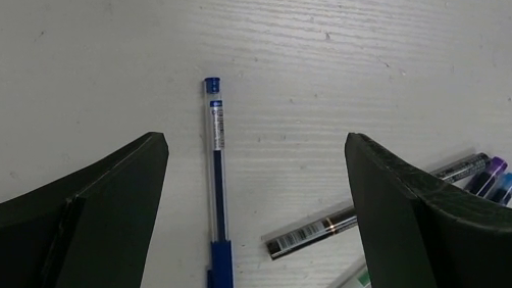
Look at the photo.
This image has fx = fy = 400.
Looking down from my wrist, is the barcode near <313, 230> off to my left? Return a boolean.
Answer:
False
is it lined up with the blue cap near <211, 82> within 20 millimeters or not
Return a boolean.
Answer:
False
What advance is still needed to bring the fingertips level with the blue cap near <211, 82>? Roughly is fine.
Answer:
Roughly 54 millimeters.
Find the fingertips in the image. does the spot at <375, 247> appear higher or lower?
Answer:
Lower.
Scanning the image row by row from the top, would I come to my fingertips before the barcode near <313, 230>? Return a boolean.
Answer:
True.
